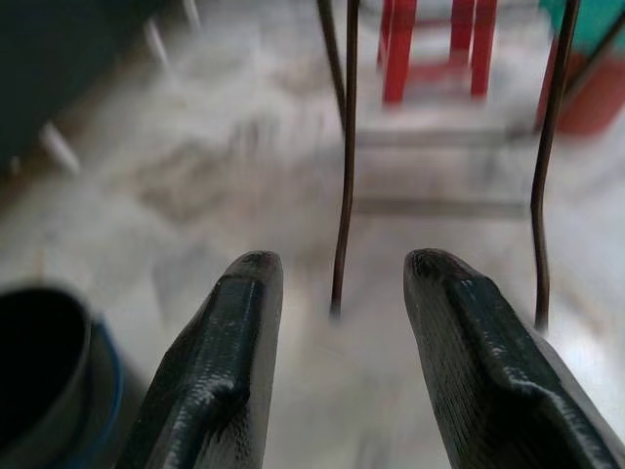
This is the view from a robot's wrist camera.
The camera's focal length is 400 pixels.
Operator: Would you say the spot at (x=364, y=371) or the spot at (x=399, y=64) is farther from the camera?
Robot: the spot at (x=399, y=64)
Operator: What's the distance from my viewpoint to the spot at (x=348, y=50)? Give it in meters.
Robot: 0.687 meters
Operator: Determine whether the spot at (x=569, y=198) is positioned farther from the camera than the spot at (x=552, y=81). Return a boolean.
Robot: true
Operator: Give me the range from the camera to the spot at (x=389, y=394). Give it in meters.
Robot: 0.772 meters
